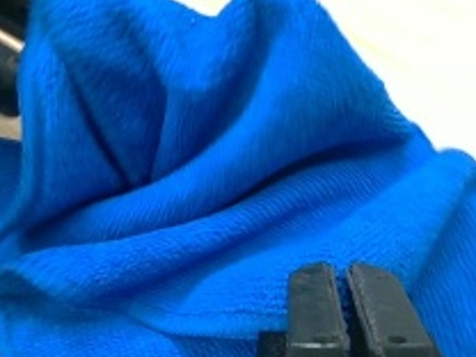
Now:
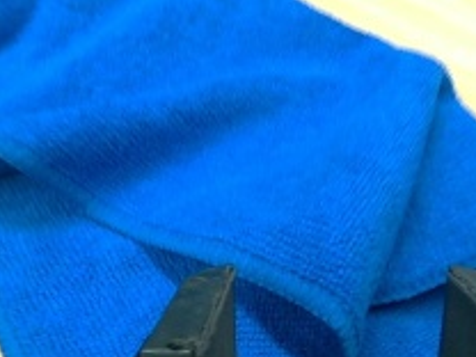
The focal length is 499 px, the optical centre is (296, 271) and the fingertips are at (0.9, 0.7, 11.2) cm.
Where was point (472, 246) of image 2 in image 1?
out of view
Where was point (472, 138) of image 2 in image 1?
out of view
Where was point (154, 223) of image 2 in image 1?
[184, 312]
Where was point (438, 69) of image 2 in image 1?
[469, 159]
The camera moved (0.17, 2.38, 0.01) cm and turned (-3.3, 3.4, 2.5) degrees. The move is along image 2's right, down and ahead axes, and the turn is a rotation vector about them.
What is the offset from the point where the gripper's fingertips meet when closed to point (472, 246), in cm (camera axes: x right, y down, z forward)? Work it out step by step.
In image 1: out of view, so can't triangulate
Depth by eye ≈ 13.6 cm
Right of the camera = (x - centre x) × depth / focal length = (472 - 296) × 13.6 / 499 = 4.8 cm
Down from the camera = (y - centre y) × depth / focal length = (246 - 271) × 13.6 / 499 = -0.7 cm
Offset = (right, down, depth) - fingertips = (4.8, -0.7, 13.6) - (0.9, 0.7, 11.2) = (3.9, -1.4, 2.4) cm
Would closing now pinch that exact spot? no
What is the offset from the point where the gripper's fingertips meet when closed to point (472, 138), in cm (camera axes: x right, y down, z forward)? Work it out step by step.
In image 1: out of view, so can't triangulate
Depth by eye ≈ 16.9 cm
Right of the camera = (x - centre x) × depth / focal length = (472 - 296) × 16.9 / 499 = 6.0 cm
Down from the camera = (y - centre y) × depth / focal length = (138 - 271) × 16.9 / 499 = -4.5 cm
Offset = (right, down, depth) - fingertips = (6.0, -4.5, 16.9) - (0.9, 0.7, 11.2) = (5.1, -5.2, 5.7) cm
Would closing now pinch that exact spot? no
